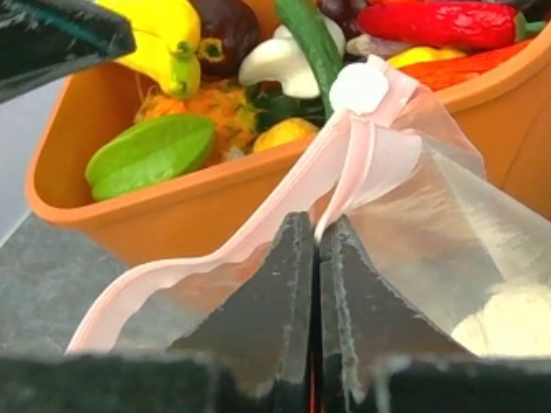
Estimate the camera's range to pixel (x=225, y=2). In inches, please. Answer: 23.0 inches
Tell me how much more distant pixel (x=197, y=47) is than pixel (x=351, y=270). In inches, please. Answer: 16.1 inches
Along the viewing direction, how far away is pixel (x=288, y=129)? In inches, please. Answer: 21.1 inches
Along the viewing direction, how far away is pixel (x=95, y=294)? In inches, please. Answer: 26.2 inches
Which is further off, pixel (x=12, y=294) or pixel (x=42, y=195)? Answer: pixel (x=12, y=294)
